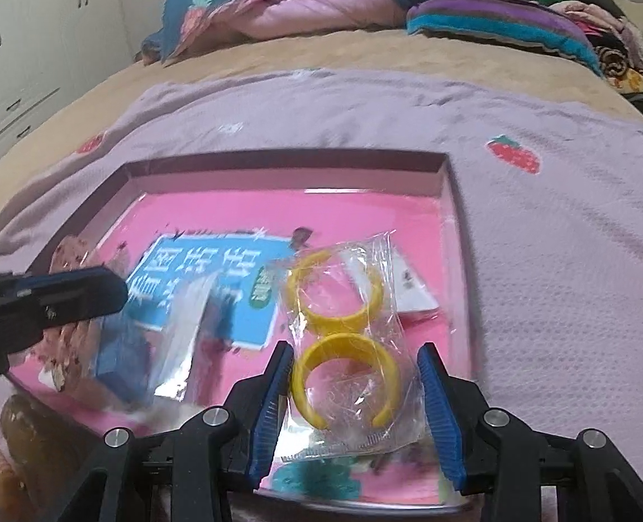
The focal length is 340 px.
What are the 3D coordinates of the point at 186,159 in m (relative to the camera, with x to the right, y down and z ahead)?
(-0.123, -0.091, 0.284)

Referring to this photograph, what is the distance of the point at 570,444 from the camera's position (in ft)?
0.189

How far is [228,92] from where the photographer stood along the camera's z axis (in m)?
0.483

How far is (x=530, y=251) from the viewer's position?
19.5 cm

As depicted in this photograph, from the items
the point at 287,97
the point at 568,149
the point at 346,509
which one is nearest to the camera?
the point at 346,509

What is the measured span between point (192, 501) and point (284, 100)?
0.458 meters

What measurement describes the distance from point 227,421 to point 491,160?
300 millimetres

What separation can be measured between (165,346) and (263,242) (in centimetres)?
9.9

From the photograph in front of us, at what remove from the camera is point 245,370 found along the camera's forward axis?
0.549 ft

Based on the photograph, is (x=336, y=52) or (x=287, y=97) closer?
(x=287, y=97)

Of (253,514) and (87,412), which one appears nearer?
(253,514)

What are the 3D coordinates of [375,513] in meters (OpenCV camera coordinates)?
(0.015, 0.079, 0.085)

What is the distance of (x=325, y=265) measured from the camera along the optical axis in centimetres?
13.4

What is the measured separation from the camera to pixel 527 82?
0.500 m

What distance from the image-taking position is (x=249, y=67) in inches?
26.65

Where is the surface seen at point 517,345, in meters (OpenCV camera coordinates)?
(0.101, 0.044, 0.153)

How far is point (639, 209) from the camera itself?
0.674 ft

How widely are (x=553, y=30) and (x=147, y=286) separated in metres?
1.157

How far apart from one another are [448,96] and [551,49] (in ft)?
2.337

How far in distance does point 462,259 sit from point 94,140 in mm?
520

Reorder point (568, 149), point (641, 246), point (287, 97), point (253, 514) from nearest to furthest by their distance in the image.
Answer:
point (253, 514)
point (641, 246)
point (568, 149)
point (287, 97)

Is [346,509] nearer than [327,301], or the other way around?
[346,509]

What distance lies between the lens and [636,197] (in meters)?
0.217
